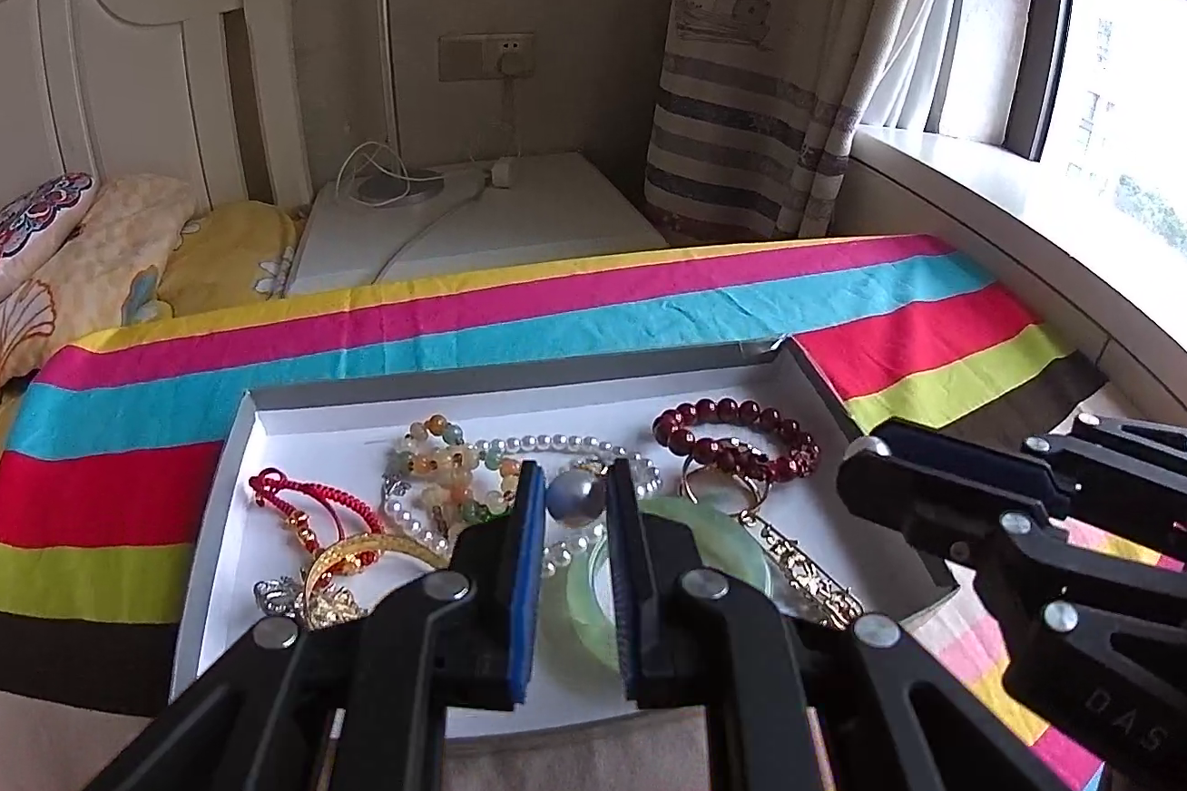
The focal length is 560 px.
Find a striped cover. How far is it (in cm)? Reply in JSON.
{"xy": [132, 475], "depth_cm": 22.6}
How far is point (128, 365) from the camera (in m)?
0.29
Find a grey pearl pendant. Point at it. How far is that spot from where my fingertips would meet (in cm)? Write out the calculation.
Where the fingertips would meet: at (575, 488), depth ≈ 13.1 cm
Grey pearl pendant: at (575, 496), depth ≈ 12.1 cm
Ahead = object depth - fingertip depth = 12.1 - 13.1 = -1.0 cm
Right of the fingertips ≈ 0.0 cm
Down from the fingertips ≈ -0.1 cm
Straight-line distance = sqrt(ahead^2 + right^2 + down^2) = sqrt((-1.0)^2 + 0.0^2 + (-0.1)^2) = 1.0 cm
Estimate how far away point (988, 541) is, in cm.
8.7
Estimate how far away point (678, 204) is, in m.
0.81
